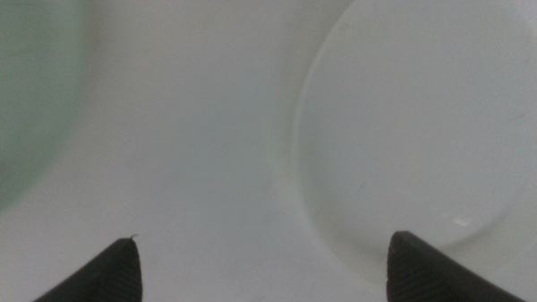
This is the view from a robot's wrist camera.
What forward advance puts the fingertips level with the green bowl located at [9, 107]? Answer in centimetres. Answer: Approx. 6.9 cm
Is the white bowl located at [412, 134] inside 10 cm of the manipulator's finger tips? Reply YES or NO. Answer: NO
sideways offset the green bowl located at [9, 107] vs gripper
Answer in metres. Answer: Left: 0.105 m
